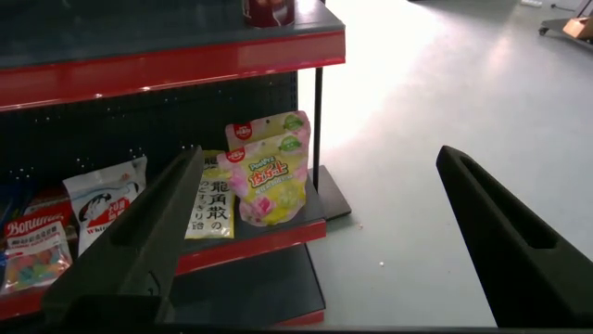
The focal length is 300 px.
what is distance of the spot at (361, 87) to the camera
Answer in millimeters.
2246 mm
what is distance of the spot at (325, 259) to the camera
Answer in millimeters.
1319 mm
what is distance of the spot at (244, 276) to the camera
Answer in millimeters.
1036 mm
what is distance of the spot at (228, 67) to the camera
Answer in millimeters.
370 mm
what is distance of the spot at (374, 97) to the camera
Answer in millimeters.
2156 mm
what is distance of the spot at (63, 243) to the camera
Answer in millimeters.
624 mm
